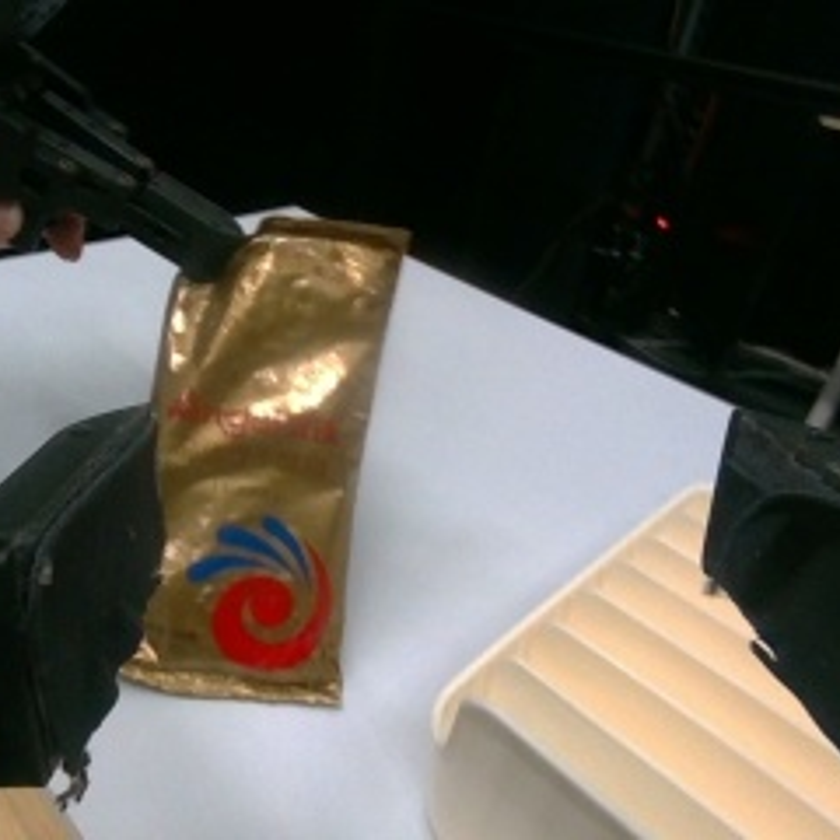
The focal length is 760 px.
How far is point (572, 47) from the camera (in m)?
1.277
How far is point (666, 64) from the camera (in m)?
1.153
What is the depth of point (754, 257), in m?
2.015
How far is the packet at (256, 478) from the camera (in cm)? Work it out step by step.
Actual span: about 18.7 cm
Endpoints: (225, 696), (295, 218)
Span in the image = sqrt((295 - 225)^2 + (696 - 218)^2) = 483 px
Depth = focal length * actual span / span in the image = 760 * 18.7 / 483 = 29.4 cm
